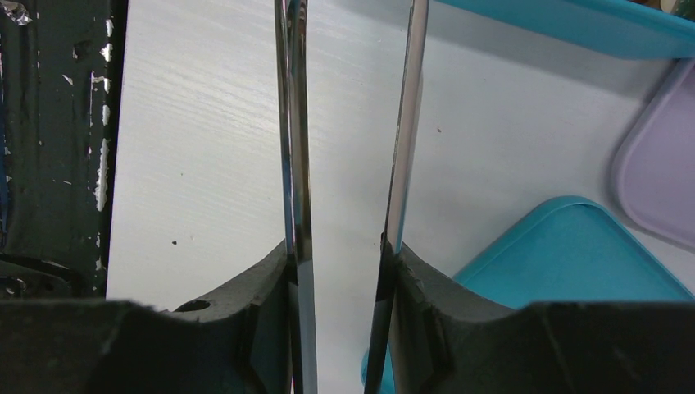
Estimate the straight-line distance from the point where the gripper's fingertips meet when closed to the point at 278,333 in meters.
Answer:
0.07

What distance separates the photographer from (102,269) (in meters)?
0.24

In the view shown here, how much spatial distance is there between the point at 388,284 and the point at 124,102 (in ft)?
0.59

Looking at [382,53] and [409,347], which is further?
[382,53]

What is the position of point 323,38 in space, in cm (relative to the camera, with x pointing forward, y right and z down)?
(17.7, -1.1, -8.0)

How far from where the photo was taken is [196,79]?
18.8 centimetres

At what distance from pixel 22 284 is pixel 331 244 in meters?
0.21

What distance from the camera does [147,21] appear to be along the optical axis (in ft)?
0.59

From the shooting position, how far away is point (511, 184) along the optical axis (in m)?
0.20

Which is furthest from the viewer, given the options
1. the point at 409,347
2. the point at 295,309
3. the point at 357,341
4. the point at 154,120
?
the point at 357,341

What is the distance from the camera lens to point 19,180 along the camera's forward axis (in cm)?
21.5

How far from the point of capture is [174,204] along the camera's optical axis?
21.5 centimetres

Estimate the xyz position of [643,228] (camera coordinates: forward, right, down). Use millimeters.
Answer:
(197, 167, 17)

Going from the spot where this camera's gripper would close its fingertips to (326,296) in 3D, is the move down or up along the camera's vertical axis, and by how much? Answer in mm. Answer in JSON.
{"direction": "down", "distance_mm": 47}

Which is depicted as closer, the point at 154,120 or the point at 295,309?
the point at 295,309

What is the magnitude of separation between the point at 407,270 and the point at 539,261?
0.481 ft

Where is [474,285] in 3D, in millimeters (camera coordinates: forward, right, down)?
(216, 78, 53)

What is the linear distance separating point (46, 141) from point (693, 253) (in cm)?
37.8

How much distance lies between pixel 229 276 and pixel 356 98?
0.14 m

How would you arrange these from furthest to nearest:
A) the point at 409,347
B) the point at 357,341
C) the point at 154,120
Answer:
the point at 357,341 > the point at 154,120 > the point at 409,347

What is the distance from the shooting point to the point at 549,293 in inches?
8.43

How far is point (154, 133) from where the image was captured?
201 mm

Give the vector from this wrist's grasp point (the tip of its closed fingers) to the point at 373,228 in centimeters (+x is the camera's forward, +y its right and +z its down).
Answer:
(6.2, 1.8, 0.1)

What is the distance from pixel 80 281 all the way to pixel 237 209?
12.9 centimetres

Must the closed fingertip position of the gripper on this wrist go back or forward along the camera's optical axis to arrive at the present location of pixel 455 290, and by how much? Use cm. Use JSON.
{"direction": "back", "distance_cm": 6.4}

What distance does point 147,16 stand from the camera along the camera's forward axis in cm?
17.9
